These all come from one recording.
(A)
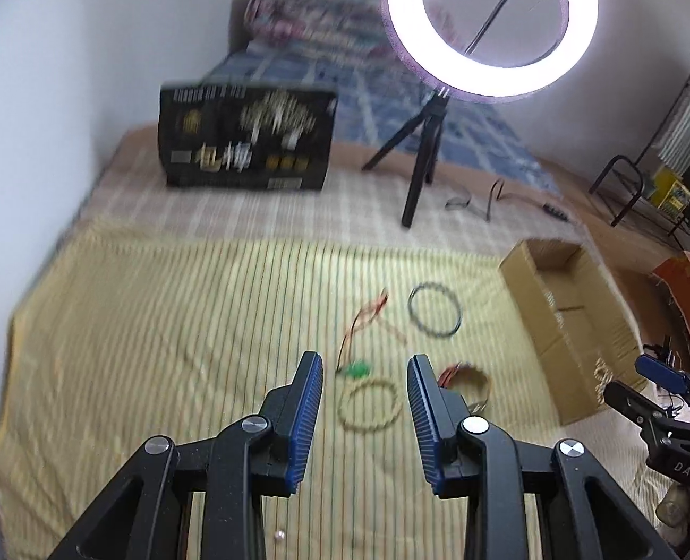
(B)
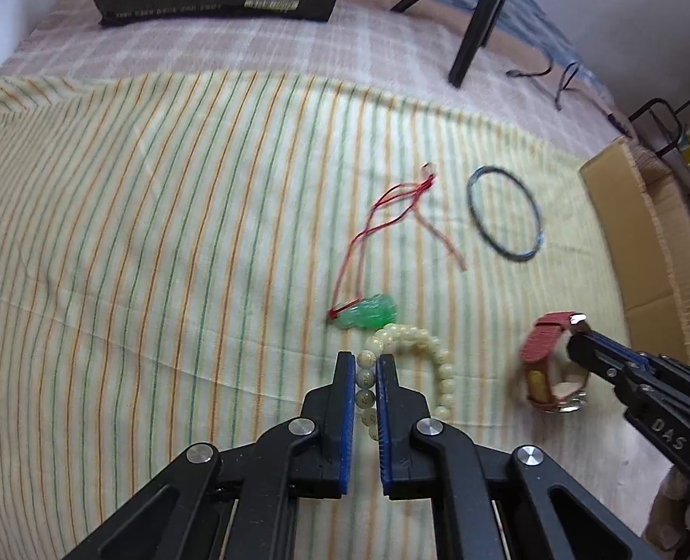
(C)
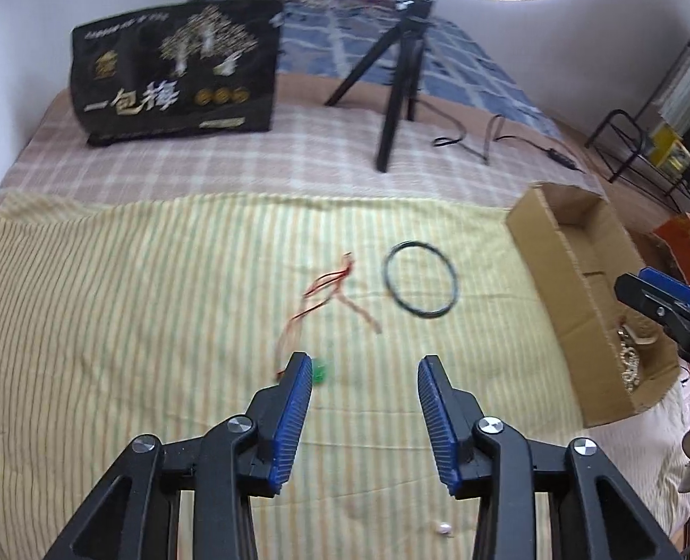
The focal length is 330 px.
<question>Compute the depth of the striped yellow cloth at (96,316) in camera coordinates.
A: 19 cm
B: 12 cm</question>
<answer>A: 19 cm</answer>
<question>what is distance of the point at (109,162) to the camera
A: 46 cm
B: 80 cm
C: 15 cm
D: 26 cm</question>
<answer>D: 26 cm</answer>
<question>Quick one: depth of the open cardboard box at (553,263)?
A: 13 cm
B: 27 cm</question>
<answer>B: 27 cm</answer>
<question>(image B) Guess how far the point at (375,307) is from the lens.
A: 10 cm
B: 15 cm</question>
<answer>B: 15 cm</answer>
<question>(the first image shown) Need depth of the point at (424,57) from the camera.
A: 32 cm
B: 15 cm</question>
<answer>A: 32 cm</answer>
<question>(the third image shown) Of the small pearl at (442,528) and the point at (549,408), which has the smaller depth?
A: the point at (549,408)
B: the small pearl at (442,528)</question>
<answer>B: the small pearl at (442,528)</answer>
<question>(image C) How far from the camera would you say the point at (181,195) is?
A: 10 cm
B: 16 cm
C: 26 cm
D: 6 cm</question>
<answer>C: 26 cm</answer>
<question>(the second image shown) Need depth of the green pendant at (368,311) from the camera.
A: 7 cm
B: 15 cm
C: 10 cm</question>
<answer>B: 15 cm</answer>
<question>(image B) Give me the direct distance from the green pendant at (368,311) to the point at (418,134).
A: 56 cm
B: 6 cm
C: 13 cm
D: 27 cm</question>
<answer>C: 13 cm</answer>
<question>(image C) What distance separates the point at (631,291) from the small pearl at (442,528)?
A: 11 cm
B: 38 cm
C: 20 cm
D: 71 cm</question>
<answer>C: 20 cm</answer>
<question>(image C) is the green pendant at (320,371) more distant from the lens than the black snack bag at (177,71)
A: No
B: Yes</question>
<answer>A: No</answer>
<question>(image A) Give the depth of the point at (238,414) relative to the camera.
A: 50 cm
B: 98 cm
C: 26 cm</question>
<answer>C: 26 cm</answer>
